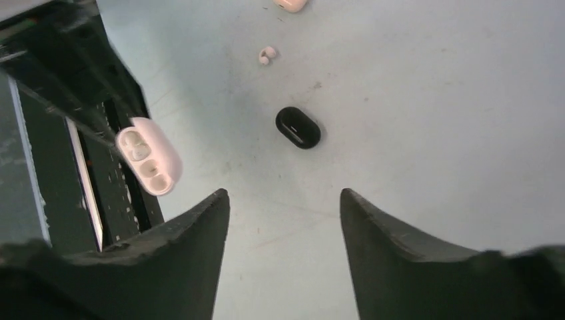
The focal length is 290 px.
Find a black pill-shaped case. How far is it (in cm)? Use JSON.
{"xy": [297, 127], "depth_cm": 37.6}
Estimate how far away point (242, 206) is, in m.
0.383
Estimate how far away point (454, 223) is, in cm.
36.2
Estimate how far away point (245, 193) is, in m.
0.386
